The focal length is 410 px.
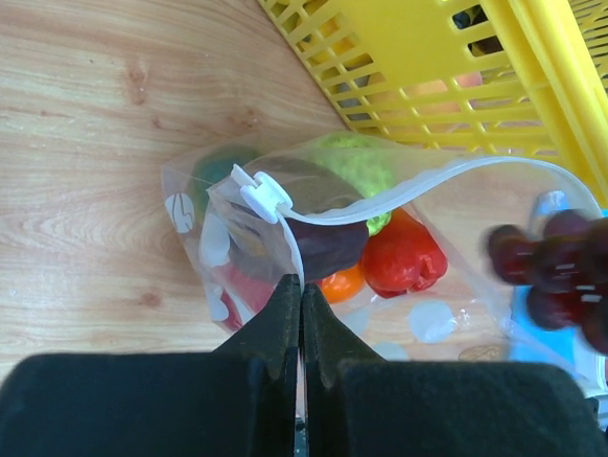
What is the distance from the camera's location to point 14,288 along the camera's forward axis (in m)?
0.293

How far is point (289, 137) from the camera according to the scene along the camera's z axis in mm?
367

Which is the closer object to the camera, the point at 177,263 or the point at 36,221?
the point at 36,221

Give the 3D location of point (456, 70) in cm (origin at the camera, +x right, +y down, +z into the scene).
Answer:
(8.0, -8.3, 21.7)

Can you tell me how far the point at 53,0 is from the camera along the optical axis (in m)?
0.289

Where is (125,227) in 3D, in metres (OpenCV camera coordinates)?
(-0.140, -0.001, 0.320)

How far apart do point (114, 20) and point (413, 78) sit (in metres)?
0.225

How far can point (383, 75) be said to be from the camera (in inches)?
11.10

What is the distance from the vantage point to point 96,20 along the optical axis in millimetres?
301

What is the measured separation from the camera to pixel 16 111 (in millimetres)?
286

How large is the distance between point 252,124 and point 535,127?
222 millimetres

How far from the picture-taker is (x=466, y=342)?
474 mm

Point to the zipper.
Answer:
[380, 206]

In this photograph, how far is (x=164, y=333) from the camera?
1.107 feet

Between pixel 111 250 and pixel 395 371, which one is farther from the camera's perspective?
pixel 111 250

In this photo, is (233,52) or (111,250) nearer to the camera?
(111,250)

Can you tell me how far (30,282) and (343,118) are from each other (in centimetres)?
28.6

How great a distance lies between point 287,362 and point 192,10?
330mm
